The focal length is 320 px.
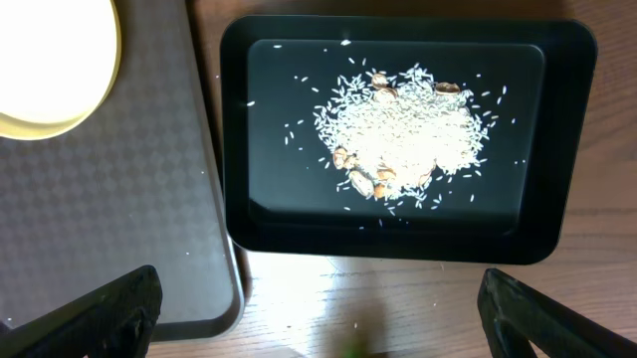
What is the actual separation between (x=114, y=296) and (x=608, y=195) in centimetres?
37.4

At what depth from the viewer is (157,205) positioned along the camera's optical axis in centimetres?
31.3

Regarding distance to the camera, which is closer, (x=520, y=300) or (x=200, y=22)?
(x=520, y=300)

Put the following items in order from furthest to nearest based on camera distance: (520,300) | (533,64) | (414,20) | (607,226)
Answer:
(607,226), (533,64), (414,20), (520,300)

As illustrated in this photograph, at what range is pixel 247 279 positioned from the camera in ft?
1.068

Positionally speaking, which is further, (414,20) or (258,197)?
(258,197)

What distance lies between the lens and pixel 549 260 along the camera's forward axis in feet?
0.992

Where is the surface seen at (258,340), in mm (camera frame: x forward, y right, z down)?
(340, -61, 173)

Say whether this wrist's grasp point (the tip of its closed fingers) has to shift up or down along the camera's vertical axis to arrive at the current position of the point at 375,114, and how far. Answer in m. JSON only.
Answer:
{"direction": "up", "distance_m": 0.089}

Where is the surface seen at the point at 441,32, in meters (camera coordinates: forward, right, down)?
(0.253, 0.099, -0.115)

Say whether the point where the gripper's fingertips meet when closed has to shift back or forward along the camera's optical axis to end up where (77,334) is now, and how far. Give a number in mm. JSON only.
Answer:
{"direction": "back", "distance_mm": 27}

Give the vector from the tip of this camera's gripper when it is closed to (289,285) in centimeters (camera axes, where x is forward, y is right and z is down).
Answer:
(22.9, -2.6, 7.4)

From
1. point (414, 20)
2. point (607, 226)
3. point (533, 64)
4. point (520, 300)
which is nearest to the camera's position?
point (520, 300)

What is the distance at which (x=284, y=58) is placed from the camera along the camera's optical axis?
27.6 centimetres

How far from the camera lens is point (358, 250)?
11.16 inches

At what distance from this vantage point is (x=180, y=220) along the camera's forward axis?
0.315 meters

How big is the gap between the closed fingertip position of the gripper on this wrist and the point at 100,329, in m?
0.054

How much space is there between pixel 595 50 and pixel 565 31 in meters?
0.024

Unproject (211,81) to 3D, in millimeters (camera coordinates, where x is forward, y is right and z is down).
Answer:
(285, -92, -86)

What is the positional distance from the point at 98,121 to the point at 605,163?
0.458 metres

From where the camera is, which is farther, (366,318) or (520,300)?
(366,318)

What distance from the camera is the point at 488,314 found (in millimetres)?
87

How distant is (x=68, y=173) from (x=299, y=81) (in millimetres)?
242

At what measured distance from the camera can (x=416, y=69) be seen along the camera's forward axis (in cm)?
26.9

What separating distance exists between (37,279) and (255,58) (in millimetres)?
328

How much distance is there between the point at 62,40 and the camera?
28.2 cm
